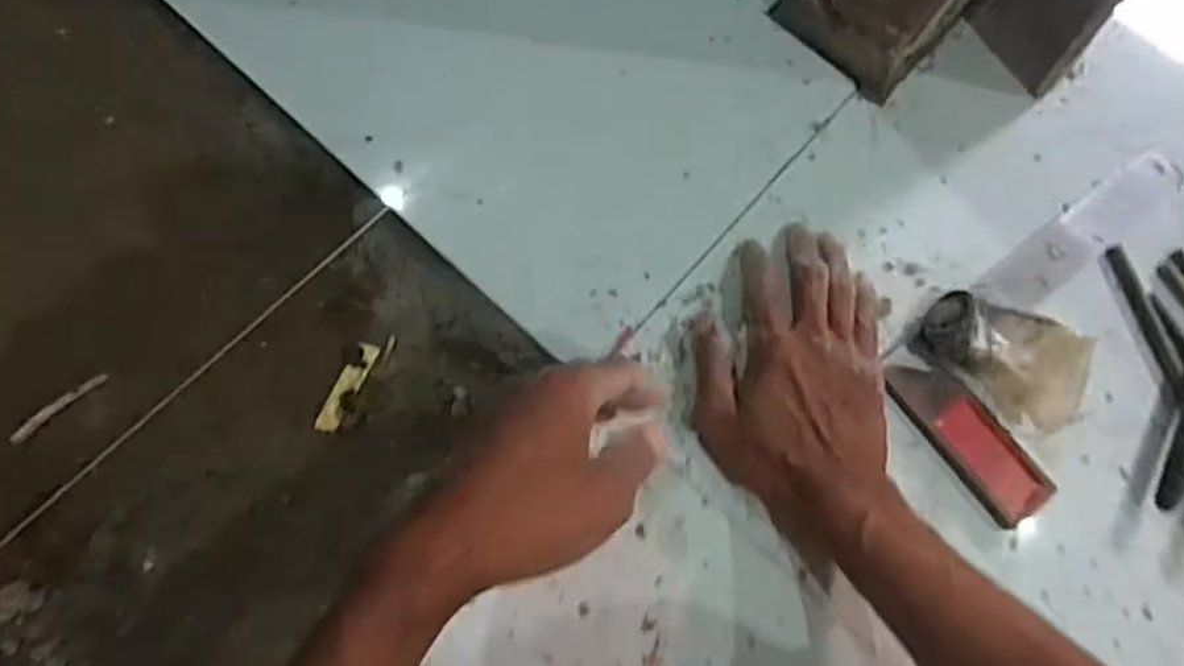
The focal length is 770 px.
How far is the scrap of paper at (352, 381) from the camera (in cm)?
52.2
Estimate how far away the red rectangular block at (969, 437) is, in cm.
50.3
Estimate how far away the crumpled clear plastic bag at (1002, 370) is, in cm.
50.5
